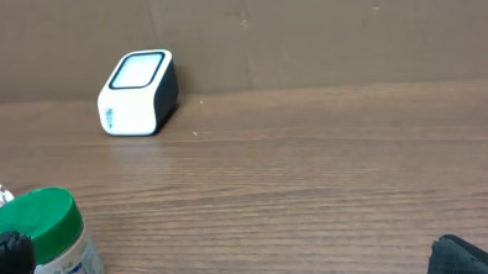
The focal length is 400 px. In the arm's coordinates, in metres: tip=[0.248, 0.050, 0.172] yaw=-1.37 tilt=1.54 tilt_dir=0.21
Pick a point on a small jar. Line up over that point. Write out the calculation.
Small jar: pixel (41, 214)
Going straight down, the gripper lands: below the picture
Offset right in the picture ≈ -0.167 m
Offset up in the picture ≈ 0.158 m
Picture right, in the arm's axes = (cos(yaw), sin(yaw)) = (cos(-1.37), sin(-1.37)) = (0.199, -0.980)
Picture up, in the arm's axes = (-sin(yaw), cos(yaw)) = (0.980, 0.199)
Move = offset right × picture right + offset up × picture up = -0.167 × (0.199, -0.980) + 0.158 × (0.980, 0.199) = (0.122, 0.195) m
Target = tip + move = (0.248, 0.050) + (0.122, 0.195) = (0.370, 0.245) m
Distance to move = √(0.122² + 0.195²) = 0.230 m
Lined up before moving (within 0.02 m)? 0.230 ≥ 0.02, so no
